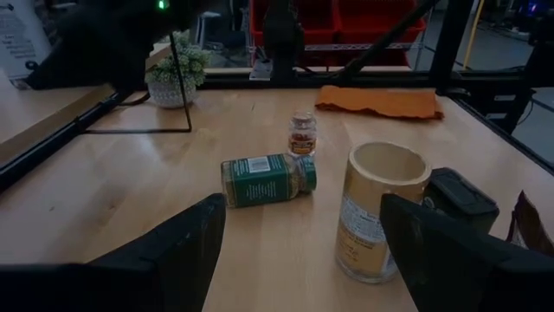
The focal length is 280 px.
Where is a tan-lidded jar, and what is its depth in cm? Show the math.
Position in the image: (387, 169)
Endpoints: (352, 277), (396, 144)
Size in the image = √((396 − 352)² + (277 − 144)²) = 140 px
Actual size ≈ 12.0 cm
Distance = focal length × actual size ÷ size in the image = 280 × 12.0 ÷ 140 = 24.0 cm
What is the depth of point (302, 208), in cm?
32.2
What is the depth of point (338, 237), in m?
0.251
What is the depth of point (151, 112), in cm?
56.6
